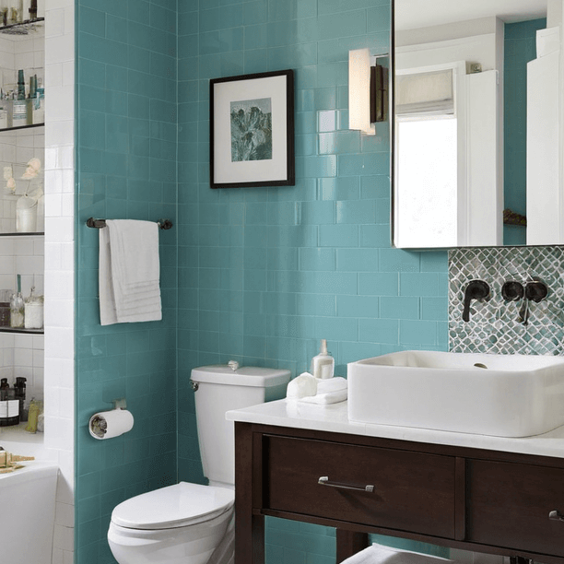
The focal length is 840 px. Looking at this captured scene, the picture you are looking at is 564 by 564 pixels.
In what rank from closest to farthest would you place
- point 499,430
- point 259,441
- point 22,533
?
point 499,430 < point 259,441 < point 22,533

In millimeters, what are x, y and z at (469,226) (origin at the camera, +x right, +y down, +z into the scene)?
(604, -180, 2658)

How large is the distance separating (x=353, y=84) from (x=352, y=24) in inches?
9.0

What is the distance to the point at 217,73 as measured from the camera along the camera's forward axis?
336cm

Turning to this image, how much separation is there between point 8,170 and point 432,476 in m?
2.35

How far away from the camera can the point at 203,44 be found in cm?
340

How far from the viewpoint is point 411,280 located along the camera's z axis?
9.32 ft

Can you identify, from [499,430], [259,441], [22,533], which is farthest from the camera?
[22,533]

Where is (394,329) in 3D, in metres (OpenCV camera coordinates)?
(0.39, 0.16, 2.88)

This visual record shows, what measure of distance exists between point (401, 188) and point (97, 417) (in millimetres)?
1378

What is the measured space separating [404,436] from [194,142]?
1.74 meters

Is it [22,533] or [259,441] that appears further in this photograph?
[22,533]

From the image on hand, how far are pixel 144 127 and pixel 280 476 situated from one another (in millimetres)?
1587

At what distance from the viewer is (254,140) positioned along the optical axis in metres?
3.21

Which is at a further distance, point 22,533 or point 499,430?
point 22,533

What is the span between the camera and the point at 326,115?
3.04m

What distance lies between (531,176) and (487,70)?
376 millimetres

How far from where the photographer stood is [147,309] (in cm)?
325

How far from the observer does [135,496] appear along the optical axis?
10.8 feet

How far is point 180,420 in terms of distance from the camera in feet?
11.4

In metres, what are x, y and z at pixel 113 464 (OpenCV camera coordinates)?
(-0.63, 0.69, 3.22)

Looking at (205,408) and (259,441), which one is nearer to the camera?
(259,441)

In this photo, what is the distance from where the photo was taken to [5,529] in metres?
2.99
